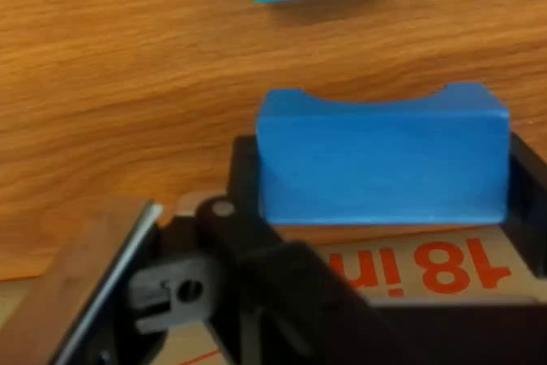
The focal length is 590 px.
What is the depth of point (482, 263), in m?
0.268
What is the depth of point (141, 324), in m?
0.114
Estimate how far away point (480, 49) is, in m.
0.262
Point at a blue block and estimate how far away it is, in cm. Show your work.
Position in the image: (399, 163)
Opposite edges: (260, 155), (509, 152)
Size in pixels = sqrt((509 - 260)^2 + (155 - 152)^2) = 249 px
Physical size ≈ 6.2 cm
Depth = focal length * physical size / size in pixels = 590 * 6.2 / 249 = 14.7 cm
